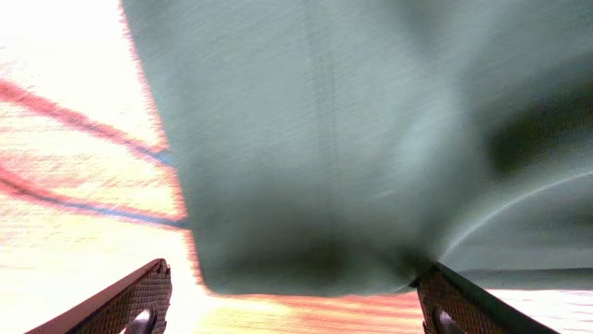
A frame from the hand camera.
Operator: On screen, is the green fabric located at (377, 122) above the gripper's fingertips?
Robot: yes
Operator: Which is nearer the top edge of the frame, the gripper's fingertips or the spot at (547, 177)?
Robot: the spot at (547, 177)
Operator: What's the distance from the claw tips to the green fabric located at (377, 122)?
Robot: roughly 5.3 cm
